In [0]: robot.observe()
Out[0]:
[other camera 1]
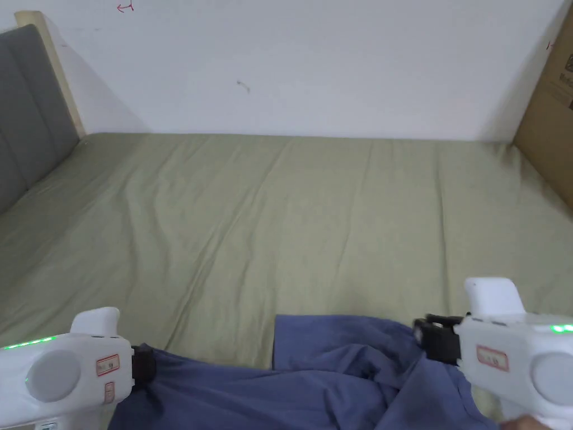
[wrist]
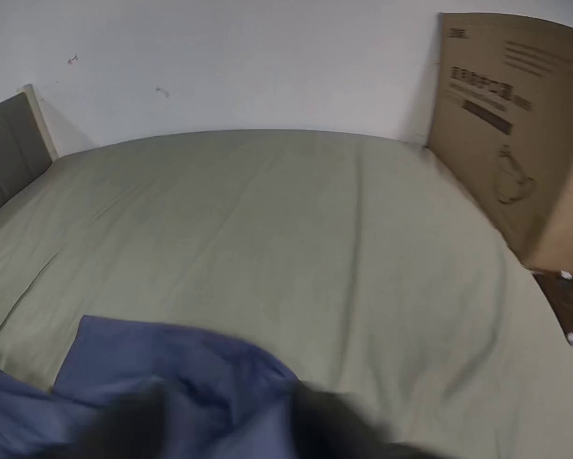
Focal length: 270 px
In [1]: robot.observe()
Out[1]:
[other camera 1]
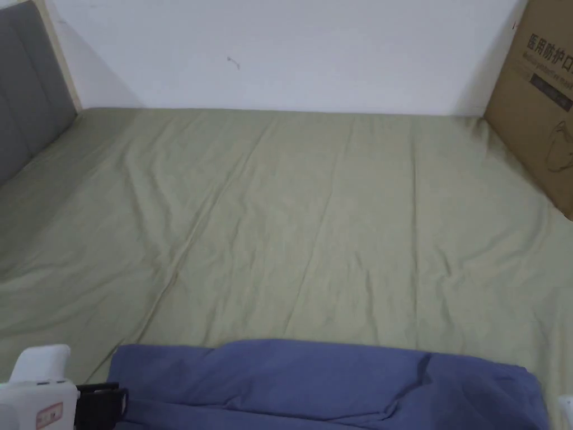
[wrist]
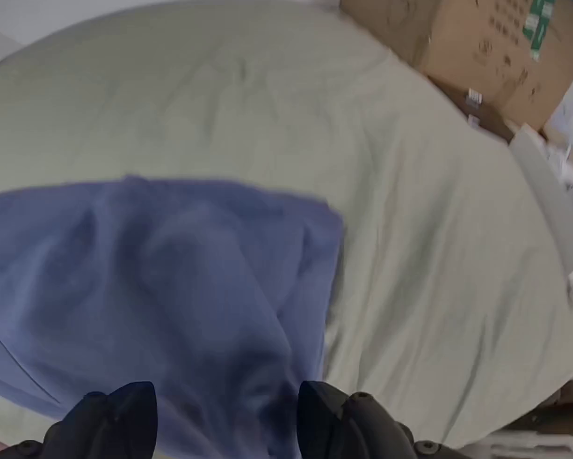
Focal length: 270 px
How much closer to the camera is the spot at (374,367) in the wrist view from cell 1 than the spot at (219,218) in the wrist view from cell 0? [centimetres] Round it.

28 cm.

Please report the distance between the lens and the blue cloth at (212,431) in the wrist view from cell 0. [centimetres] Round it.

Roughly 17 cm.

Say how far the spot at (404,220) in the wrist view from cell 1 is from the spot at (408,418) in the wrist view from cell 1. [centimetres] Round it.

Roughly 16 cm.

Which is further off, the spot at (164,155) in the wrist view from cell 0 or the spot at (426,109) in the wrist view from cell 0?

The spot at (426,109) in the wrist view from cell 0.

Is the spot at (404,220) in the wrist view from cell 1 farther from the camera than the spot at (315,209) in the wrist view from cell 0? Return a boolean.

False

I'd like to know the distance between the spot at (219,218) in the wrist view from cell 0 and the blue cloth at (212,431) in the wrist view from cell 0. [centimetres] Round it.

Roughly 33 cm.

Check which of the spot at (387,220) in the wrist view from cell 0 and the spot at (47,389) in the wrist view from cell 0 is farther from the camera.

The spot at (387,220) in the wrist view from cell 0.

